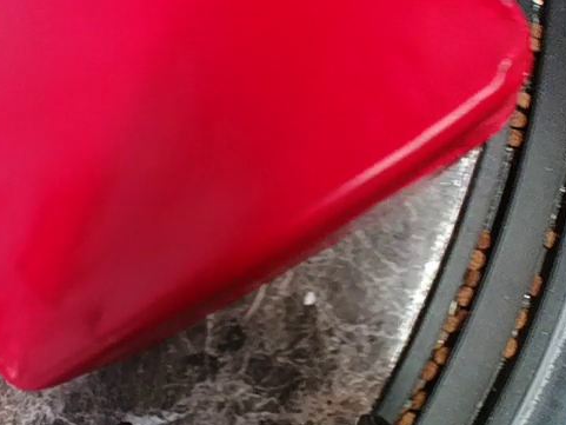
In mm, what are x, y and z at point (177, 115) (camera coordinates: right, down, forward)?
(-26, -24, 96)

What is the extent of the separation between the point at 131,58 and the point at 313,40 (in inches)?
1.95

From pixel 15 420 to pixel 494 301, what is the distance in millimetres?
232

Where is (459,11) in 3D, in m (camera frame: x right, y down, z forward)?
(0.045, -0.050, 0.086)

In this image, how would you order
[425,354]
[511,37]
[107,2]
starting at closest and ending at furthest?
1. [511,37]
2. [107,2]
3. [425,354]

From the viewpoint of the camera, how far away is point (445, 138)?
86 millimetres

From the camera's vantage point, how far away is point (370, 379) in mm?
144

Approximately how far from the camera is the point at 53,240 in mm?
96

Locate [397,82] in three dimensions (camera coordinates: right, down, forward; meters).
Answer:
(0.027, -0.030, 0.088)

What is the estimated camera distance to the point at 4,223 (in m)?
0.099

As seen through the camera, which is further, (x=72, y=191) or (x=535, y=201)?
(x=535, y=201)

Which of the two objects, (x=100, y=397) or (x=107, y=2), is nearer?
(x=107, y=2)

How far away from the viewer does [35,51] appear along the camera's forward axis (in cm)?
10.6

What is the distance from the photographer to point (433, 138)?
0.085 metres

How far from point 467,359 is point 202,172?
0.124 meters

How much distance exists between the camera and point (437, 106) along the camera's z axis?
0.085 metres

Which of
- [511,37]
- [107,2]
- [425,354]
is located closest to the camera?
[511,37]

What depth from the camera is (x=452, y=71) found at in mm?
85

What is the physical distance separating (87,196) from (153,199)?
20mm

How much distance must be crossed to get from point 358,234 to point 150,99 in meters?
0.091

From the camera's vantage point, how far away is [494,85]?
0.083m

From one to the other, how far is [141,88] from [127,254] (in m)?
0.043

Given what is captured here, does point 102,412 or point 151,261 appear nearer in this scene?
point 151,261
